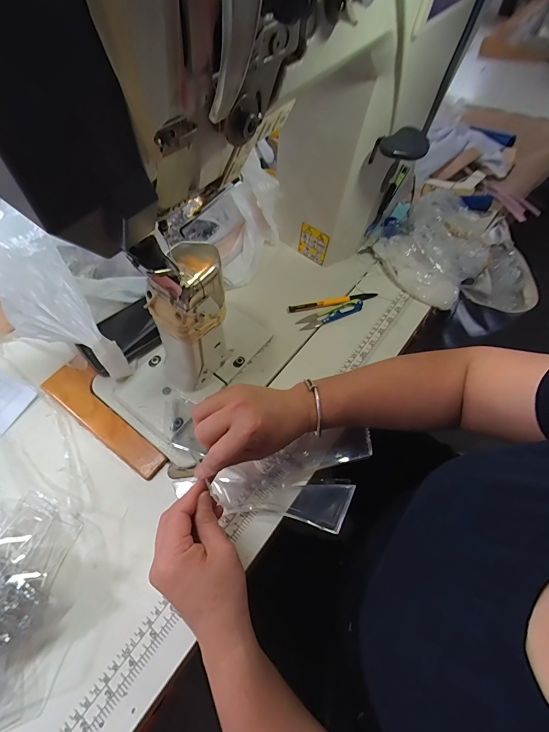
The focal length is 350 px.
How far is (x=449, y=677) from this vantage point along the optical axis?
0.660ft

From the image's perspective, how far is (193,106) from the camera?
0.629 feet

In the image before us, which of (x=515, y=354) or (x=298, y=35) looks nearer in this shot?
(x=298, y=35)

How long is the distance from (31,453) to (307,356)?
1.529 feet

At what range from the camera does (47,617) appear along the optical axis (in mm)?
334

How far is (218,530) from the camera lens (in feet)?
1.014

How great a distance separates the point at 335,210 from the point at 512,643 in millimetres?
506

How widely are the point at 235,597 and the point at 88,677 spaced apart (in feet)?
0.533

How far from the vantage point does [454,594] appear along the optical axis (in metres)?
0.233

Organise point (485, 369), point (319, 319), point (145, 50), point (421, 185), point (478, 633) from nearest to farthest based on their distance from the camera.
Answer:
point (145, 50), point (478, 633), point (485, 369), point (319, 319), point (421, 185)

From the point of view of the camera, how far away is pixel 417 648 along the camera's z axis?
0.224m

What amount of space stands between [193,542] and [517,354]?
34.9cm

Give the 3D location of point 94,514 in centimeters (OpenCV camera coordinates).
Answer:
(-19.7, 16.3, 38.5)

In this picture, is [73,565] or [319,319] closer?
[73,565]

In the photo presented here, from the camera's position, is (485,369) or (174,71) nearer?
(174,71)

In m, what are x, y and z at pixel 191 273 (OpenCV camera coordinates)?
(-0.075, -0.083, 0.316)

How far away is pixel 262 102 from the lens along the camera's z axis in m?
0.217

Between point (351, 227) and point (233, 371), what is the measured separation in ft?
0.985

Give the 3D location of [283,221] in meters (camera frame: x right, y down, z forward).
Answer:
(0.015, -0.239, 0.583)

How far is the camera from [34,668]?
1.031 feet

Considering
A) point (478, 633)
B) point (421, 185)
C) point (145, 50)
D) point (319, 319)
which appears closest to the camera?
point (145, 50)

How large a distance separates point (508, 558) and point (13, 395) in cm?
56.1

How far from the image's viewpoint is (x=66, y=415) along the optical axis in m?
0.448
